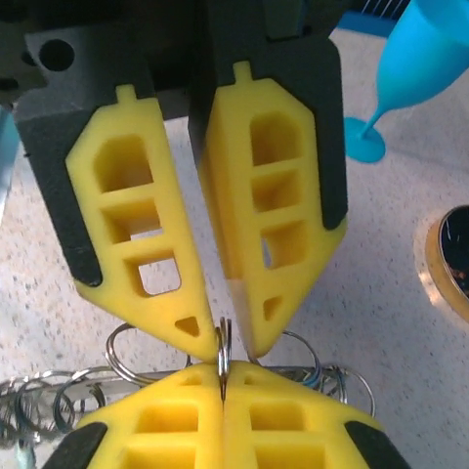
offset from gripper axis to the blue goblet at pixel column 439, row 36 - 7.2 inches to the right; 3.3 inches up
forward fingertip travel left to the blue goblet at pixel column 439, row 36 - 11.6 inches
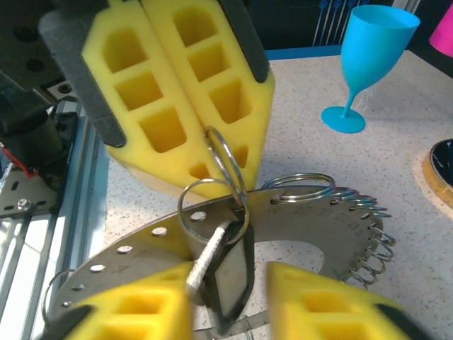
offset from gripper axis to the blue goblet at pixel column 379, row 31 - 7.1 inches to the right; 3.1 inches up
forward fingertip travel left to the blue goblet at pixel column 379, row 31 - 12.0 inches
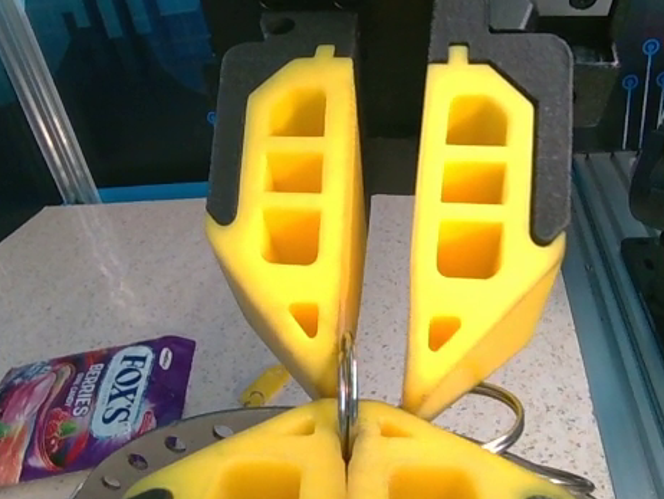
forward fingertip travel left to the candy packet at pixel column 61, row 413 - 9.1 inches
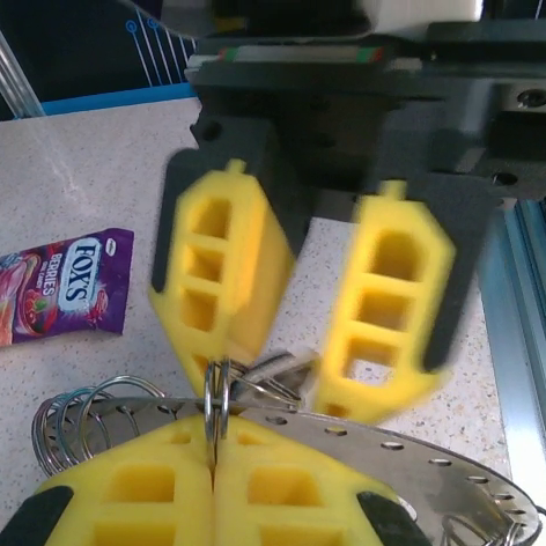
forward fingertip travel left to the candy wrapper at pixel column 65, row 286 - 11.7 inches
